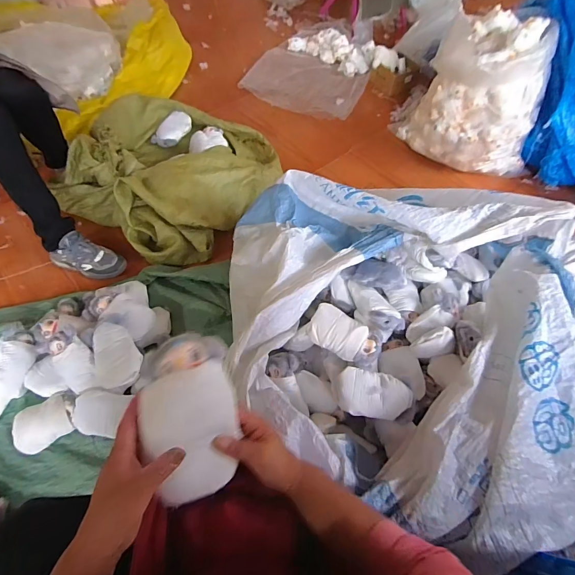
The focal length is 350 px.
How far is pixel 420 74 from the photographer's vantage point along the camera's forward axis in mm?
1672

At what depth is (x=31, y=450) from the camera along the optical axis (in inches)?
33.46

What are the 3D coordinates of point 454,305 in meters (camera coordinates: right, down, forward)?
(0.435, 0.047, 0.927)

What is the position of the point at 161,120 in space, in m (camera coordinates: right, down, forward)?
(-0.524, -0.692, 1.460)

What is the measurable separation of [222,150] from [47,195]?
1.938 ft

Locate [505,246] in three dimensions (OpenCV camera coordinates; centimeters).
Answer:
(65.0, -12.3, 106.2)

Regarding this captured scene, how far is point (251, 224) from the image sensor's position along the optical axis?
1042 millimetres

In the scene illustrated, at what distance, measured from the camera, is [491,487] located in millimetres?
685

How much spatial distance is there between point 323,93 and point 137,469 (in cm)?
173.1

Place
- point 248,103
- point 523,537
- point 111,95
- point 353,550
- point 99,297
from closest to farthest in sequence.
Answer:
1. point 353,550
2. point 523,537
3. point 99,297
4. point 111,95
5. point 248,103

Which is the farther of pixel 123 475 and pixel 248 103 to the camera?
pixel 248 103

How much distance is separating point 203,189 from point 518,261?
946 millimetres

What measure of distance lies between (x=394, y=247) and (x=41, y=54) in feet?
5.184

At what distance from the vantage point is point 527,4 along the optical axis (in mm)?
1266

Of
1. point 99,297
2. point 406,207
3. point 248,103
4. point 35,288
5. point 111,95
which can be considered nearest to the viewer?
point 406,207

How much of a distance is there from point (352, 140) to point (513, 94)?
1.849 ft

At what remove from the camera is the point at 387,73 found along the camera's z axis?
1647 millimetres

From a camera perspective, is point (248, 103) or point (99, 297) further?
point (248, 103)

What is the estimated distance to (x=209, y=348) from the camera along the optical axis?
1.480ft

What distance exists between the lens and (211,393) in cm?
43.5

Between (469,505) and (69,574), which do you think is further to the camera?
(469,505)

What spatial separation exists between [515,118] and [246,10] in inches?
66.70

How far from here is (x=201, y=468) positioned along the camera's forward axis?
41.1 centimetres
